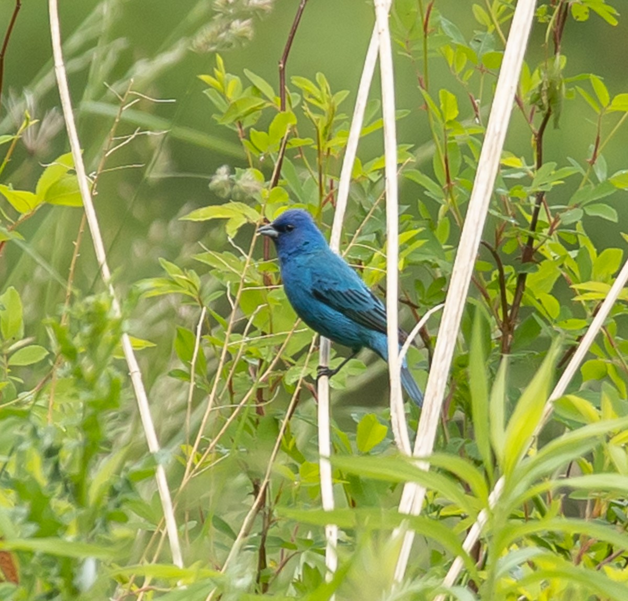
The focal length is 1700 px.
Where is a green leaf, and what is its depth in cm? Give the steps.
Pixel: (381, 522)
Edge pixels: (277, 507), (458, 540)
Size in pixels = √((458 − 277)² + (540 − 507)²) = 184 px
Real size ≈ 9.0 cm
Depth = focal length × real size / size in pixels = 1700 × 9.0 / 184 = 83.2 cm
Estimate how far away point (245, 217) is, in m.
1.21
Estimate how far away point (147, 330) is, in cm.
111.5
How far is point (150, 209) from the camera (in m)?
1.12
